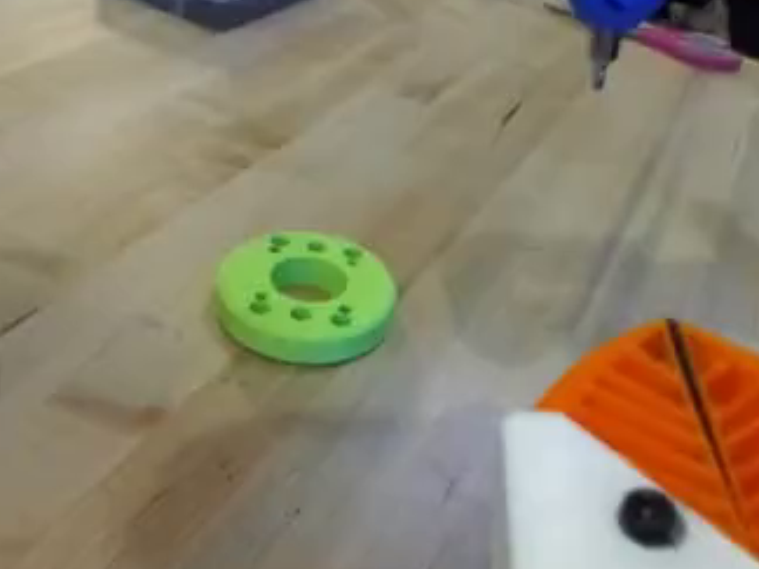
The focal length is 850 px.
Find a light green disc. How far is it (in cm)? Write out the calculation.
Position in the image: (305, 286)
Endpoints: (216, 298), (394, 298)
Size in the image = 394 - 216 = 178 px
Physical size ≈ 8.6 cm
Distance = focal length × physical size / size in the image = 850 × 8.6 / 178 = 41.1 cm
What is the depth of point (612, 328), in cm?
47.8
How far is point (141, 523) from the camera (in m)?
0.322
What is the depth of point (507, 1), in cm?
90.3
